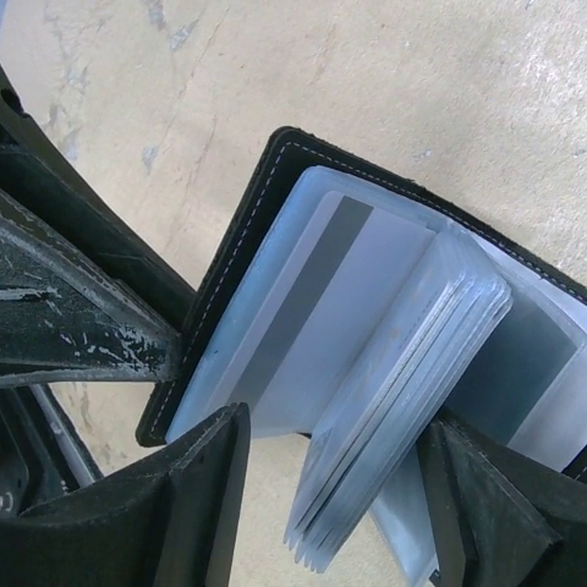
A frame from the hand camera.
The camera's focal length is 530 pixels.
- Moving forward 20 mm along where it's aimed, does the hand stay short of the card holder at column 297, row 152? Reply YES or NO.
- YES
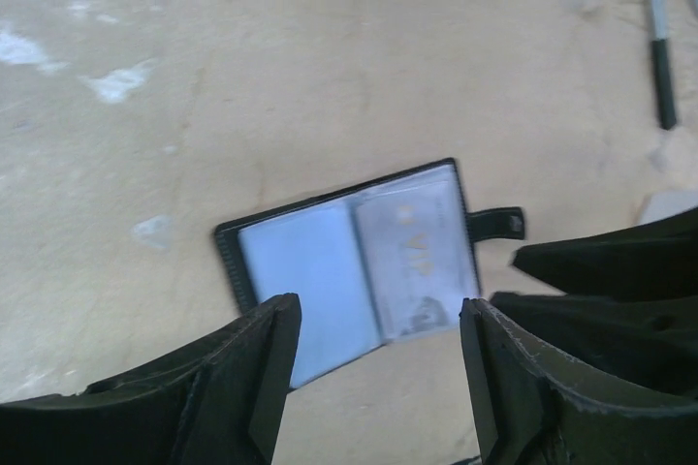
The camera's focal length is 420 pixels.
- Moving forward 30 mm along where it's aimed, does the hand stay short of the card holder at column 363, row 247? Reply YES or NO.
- YES
